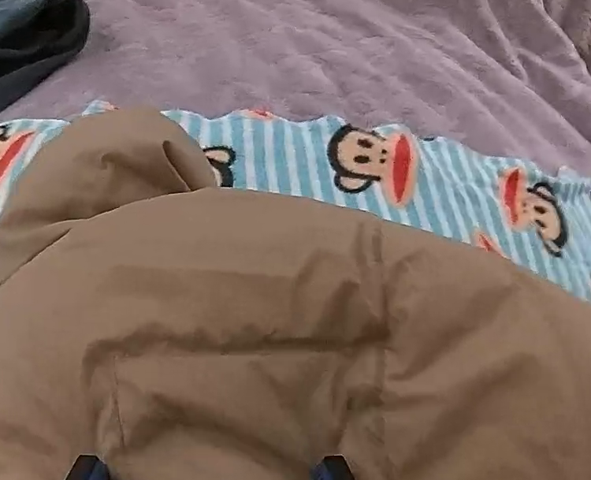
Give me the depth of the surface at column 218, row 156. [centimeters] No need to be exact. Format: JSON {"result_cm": 33}
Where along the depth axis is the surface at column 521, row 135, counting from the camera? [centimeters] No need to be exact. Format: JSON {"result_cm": 46}
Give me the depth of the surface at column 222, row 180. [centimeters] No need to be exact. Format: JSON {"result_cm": 32}
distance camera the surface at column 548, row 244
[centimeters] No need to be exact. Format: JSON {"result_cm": 35}
